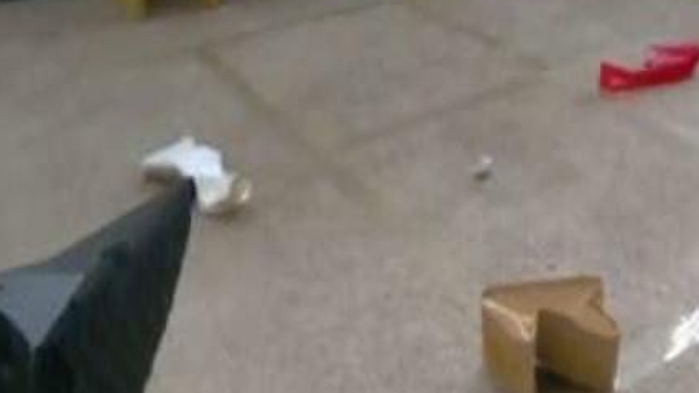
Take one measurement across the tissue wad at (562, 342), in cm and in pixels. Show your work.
Actual span ≈ 14.3 cm
Edge pixels: (482, 353), (619, 336)
Apparent span = sqrt((619 - 482)^2 + (353 - 336)^2) = 138 px
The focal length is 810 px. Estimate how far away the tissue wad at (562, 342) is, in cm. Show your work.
Depth = focal length * actual span / apparent span = 810 * 14.3 / 138 = 83.9 cm
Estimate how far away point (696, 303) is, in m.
0.964
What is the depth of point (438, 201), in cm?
119.4
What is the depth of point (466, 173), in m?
1.260
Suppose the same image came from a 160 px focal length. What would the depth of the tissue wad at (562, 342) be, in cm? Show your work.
Depth = focal length * actual span / apparent span = 160 * 14.3 / 138 = 16.6 cm
